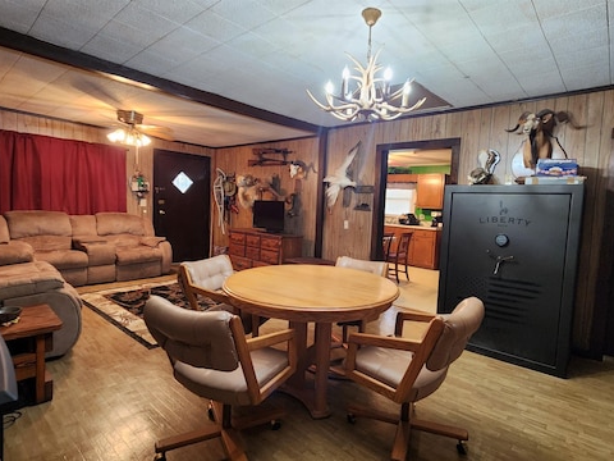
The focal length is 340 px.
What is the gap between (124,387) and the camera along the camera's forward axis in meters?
2.33

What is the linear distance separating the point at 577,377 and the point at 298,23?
3231mm

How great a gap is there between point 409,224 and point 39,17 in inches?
246

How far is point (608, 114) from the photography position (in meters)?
2.65

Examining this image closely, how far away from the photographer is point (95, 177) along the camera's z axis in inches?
218

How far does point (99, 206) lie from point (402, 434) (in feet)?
18.2

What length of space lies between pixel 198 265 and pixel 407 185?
21.5 ft

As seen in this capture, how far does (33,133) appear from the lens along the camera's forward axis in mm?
5076

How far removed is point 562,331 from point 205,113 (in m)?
4.22

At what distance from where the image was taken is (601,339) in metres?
2.72

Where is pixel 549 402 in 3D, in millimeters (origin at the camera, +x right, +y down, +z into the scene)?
(1615, 1143, 2154)

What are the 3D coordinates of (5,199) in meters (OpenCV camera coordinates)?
(-3.96, -0.42, 4.89)

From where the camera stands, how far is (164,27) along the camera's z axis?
2269mm

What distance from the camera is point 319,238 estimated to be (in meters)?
5.05

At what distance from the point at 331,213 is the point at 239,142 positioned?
2434 millimetres

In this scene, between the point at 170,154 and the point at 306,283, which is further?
the point at 170,154

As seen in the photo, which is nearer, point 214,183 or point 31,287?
point 31,287

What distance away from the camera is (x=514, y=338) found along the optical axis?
8.78 ft

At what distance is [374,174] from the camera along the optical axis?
14.1 ft

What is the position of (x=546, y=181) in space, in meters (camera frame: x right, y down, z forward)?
(1.88, -0.38, 2.53)

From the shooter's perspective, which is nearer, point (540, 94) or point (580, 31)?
point (580, 31)

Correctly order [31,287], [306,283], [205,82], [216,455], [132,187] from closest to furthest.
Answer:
[216,455] → [306,283] → [31,287] → [205,82] → [132,187]

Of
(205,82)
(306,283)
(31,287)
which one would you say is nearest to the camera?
(306,283)
